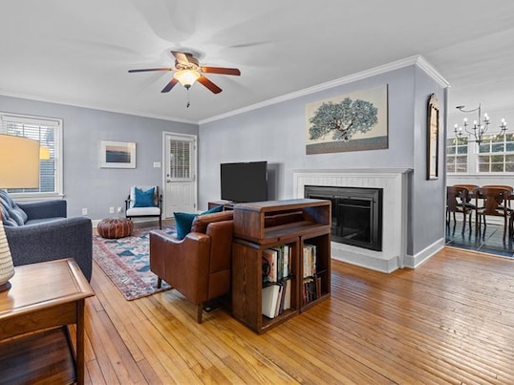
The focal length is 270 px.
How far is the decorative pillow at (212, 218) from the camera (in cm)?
211.3
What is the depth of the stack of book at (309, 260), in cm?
231.8
